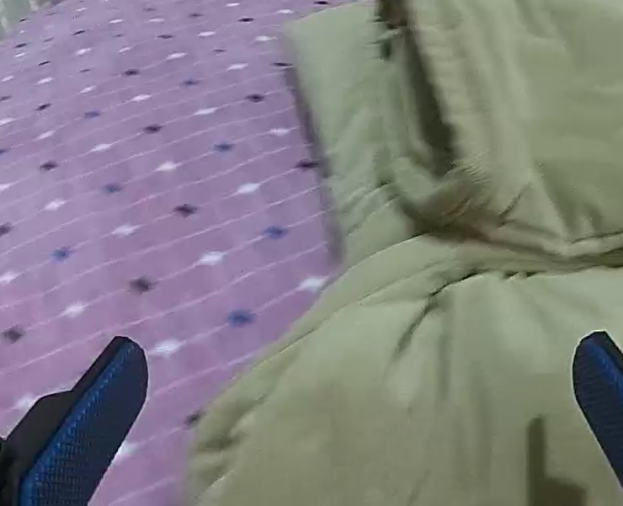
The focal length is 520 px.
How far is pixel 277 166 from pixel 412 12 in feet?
0.401

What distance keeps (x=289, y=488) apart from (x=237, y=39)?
1.203 feet

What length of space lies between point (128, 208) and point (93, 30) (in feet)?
0.921

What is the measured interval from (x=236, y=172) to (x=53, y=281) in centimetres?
12.2

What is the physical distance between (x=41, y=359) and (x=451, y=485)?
0.188 m

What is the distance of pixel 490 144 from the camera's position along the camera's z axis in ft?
0.631

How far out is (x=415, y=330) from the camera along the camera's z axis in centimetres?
19.0

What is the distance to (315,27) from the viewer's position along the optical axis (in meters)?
0.318

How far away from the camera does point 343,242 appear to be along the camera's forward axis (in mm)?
232

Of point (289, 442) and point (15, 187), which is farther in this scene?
point (15, 187)

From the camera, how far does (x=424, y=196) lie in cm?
20.7

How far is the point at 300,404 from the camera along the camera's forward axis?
17.0 centimetres

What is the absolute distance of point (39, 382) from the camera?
0.702ft

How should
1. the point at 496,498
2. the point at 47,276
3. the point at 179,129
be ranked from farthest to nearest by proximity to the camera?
the point at 179,129 > the point at 47,276 > the point at 496,498

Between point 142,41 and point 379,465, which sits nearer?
point 379,465

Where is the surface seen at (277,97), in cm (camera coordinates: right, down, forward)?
(-2.5, -10.8, 35.0)

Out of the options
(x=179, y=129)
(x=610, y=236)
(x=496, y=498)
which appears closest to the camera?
(x=496, y=498)

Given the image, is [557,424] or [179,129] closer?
[557,424]

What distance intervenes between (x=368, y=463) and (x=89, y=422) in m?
0.100

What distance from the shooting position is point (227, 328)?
0.230m

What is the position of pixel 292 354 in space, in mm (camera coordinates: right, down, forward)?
(-7, 37, 185)

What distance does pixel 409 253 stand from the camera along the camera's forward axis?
8.08 inches

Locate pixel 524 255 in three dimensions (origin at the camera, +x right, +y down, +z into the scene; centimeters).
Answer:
(8.7, 0.2, 20.1)
